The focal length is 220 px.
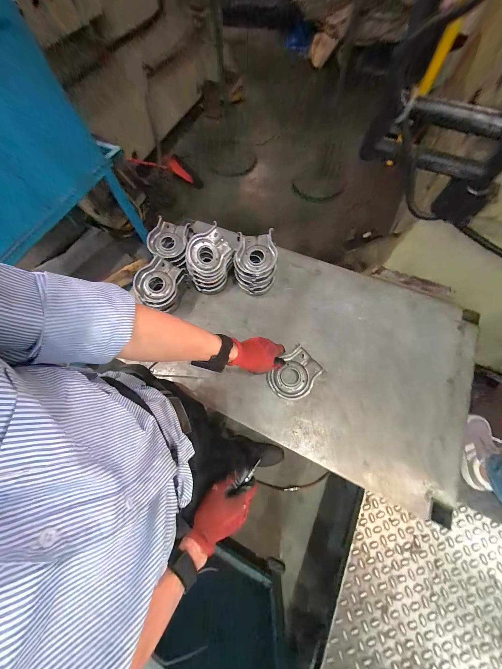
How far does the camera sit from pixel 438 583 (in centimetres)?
71.9

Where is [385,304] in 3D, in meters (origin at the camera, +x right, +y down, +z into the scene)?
(0.347, -0.077, 0.578)

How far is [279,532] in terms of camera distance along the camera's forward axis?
106.7 cm

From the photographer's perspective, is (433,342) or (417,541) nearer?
(433,342)

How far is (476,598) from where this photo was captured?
27.53 inches

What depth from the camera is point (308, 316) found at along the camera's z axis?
0.604 meters

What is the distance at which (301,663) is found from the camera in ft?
2.551

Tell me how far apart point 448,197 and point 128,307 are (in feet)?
1.900

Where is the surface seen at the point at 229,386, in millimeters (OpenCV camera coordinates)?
(-51, 124, 534)

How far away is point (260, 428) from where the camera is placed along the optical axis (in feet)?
1.635

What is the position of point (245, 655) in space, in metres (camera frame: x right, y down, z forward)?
(-0.012, 0.715, 0.498)

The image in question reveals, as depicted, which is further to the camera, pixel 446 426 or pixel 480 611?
pixel 480 611

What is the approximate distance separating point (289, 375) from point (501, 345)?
0.760m

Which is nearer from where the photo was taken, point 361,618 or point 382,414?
point 382,414

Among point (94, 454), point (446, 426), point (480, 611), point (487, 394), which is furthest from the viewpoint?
point (487, 394)

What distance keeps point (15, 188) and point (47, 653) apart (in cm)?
130.6

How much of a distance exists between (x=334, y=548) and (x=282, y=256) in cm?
128.5

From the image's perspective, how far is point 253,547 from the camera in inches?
41.47

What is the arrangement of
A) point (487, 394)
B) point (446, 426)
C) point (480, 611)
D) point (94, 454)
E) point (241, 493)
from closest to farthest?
point (94, 454)
point (241, 493)
point (446, 426)
point (480, 611)
point (487, 394)

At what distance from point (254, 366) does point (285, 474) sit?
0.916 metres

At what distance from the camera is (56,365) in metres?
0.251

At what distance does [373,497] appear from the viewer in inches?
31.93

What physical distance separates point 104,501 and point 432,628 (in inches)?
43.23
